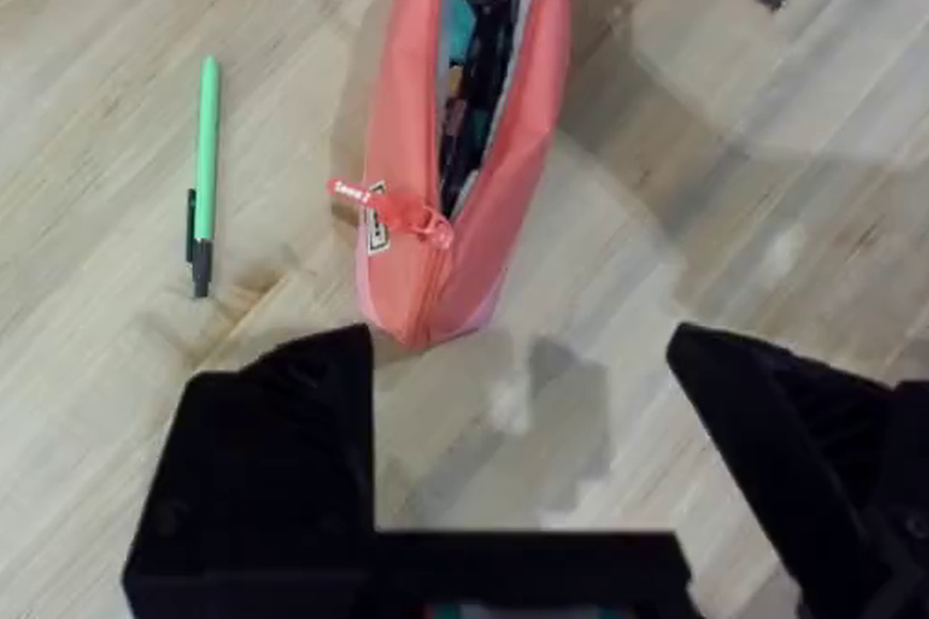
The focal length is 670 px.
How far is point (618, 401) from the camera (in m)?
0.389
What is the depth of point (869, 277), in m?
0.406
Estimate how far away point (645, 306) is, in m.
0.398
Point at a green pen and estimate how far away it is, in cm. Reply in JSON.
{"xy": [202, 204], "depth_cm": 38.6}
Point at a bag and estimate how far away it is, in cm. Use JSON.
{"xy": [442, 213], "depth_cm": 32.1}
